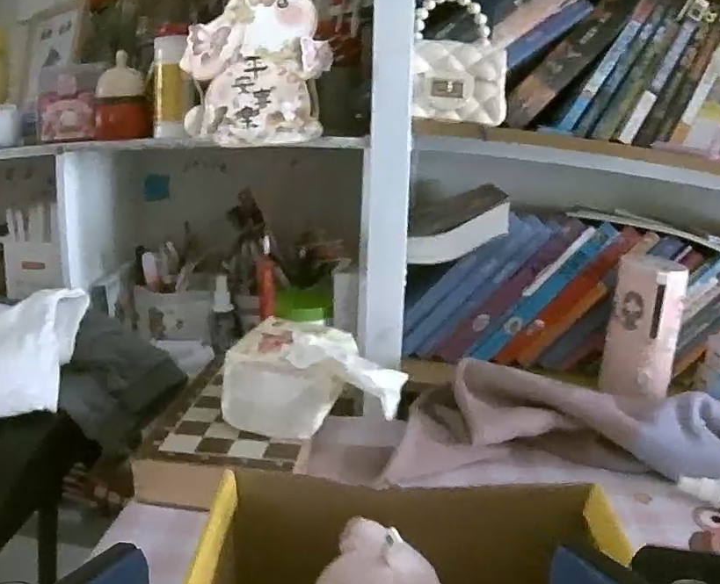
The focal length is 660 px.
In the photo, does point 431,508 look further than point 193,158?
No

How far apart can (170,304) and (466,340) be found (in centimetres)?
40.4

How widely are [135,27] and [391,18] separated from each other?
37.3cm

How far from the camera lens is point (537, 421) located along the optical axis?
2.102 feet

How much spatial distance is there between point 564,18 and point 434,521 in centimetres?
58.2

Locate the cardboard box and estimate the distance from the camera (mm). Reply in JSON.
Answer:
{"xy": [444, 509], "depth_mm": 393}

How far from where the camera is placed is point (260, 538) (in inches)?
15.85

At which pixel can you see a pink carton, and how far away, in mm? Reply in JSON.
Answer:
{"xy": [646, 329], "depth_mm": 685}

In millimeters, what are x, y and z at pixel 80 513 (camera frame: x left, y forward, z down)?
(473, 986, 360)

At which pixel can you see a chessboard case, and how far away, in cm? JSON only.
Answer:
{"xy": [233, 443], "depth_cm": 56.7}

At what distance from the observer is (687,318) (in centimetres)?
76.6

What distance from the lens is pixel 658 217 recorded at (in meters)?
0.891

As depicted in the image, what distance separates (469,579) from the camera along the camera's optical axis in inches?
16.00

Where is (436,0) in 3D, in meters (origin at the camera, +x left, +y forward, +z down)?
(-0.082, 0.659, -0.319)

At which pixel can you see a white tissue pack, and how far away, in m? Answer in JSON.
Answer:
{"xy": [290, 386], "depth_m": 0.561}

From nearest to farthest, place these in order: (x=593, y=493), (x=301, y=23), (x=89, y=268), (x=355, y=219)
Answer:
(x=593, y=493)
(x=301, y=23)
(x=89, y=268)
(x=355, y=219)

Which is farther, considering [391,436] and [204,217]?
[204,217]

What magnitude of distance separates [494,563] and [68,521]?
0.839m

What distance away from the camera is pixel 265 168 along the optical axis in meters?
0.984

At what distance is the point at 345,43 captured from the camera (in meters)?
0.701

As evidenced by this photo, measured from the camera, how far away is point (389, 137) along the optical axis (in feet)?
2.193
